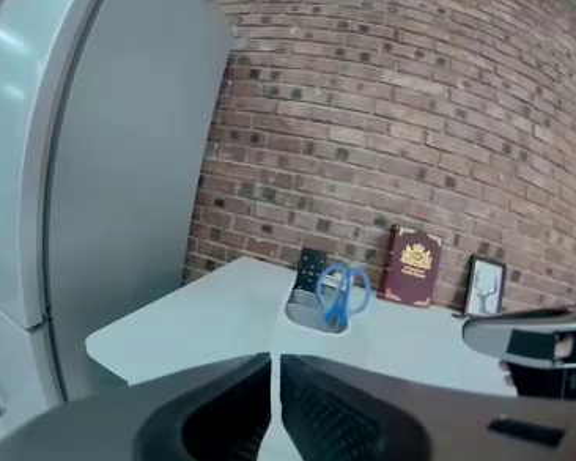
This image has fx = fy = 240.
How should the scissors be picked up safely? Grip the handles, keeping clear of the blades.
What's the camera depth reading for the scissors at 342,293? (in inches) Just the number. 11.9
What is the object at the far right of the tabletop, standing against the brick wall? It is a small black-framed picture of a deer's head with antlers.
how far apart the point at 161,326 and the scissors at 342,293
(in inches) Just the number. 10.9
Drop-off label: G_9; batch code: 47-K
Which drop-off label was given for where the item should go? The drop-off label given is G_9.
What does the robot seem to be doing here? It seems to be reaching toward the items on the white table, perhaps to pick one up or put one away.
